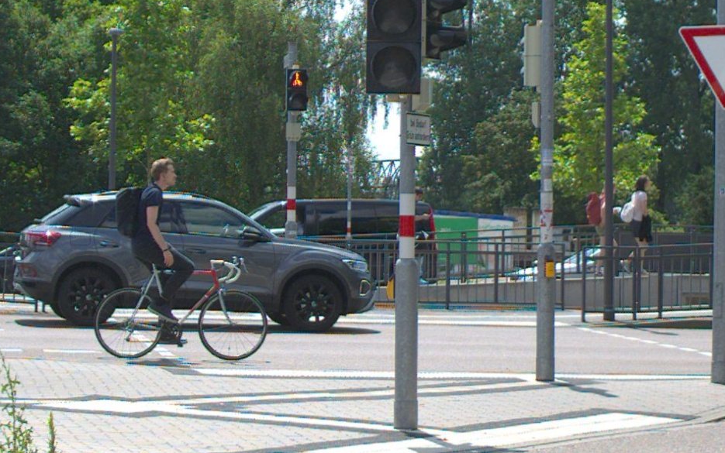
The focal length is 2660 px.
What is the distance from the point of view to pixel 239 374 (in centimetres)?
2414

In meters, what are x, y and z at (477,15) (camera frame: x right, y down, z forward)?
(0.81, -1.49, 18.88)

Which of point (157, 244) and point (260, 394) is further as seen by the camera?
point (157, 244)

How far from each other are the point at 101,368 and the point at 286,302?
737 cm

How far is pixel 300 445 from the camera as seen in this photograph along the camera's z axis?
17.7m

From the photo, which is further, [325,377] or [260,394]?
[325,377]

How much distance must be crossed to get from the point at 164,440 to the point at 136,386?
4.18m

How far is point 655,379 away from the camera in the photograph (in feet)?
81.3

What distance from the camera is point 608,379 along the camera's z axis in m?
24.9

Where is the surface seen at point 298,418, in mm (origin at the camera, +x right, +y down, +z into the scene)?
(-476, 1409, 19573)

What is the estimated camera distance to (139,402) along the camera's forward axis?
20858mm

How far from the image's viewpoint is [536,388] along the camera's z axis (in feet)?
76.5

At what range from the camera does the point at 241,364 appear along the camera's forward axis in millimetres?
25270

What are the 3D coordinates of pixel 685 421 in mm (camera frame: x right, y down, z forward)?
(2459, 1482, 20353)

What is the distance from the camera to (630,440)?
1907 centimetres

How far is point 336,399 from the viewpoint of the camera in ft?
71.0

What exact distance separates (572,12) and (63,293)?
28.7ft

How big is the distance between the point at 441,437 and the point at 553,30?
6.39 meters

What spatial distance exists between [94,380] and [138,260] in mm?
3077

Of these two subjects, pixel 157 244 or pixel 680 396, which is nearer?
pixel 680 396

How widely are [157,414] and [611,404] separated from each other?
13.5 feet
